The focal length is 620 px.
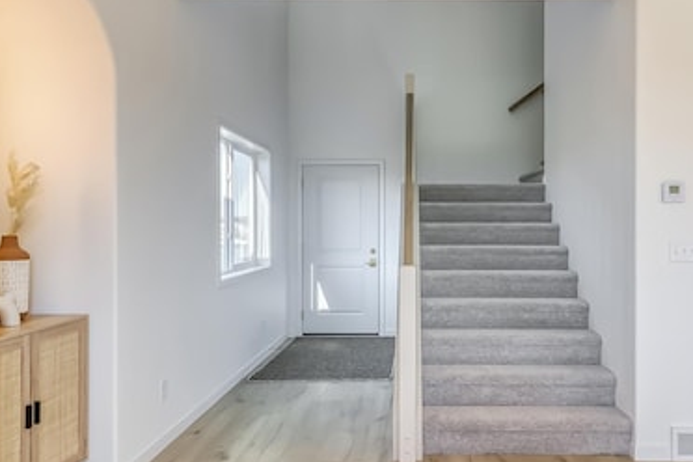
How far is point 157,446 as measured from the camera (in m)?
3.48

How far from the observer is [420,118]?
703cm

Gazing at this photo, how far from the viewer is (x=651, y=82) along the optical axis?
316 cm

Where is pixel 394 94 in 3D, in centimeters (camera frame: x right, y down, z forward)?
(56, -154, 700)

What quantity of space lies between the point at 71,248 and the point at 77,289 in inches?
7.5

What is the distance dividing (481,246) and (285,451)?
2.19 m

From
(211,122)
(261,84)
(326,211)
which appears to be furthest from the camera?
(326,211)

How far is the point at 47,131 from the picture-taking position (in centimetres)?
305

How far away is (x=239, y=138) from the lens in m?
5.26

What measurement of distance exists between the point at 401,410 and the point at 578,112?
251 centimetres

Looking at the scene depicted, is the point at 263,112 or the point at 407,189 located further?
the point at 263,112

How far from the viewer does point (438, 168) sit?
6978 millimetres

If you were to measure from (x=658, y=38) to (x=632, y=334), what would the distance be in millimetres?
1593

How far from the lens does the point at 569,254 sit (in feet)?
14.9

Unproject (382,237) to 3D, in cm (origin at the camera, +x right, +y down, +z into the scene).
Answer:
(43, 7, 698)

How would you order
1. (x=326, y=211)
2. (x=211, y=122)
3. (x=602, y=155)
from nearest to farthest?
(x=602, y=155)
(x=211, y=122)
(x=326, y=211)

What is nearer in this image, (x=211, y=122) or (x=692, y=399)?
(x=692, y=399)

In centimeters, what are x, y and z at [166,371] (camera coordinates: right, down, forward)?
(-99, 79, 363)

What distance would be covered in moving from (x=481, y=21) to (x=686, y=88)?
13.6 ft

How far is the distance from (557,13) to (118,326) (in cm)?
399

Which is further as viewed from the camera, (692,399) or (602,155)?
(602,155)

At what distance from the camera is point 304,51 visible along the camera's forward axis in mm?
7104

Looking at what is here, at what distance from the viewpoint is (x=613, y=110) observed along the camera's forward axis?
11.6 feet
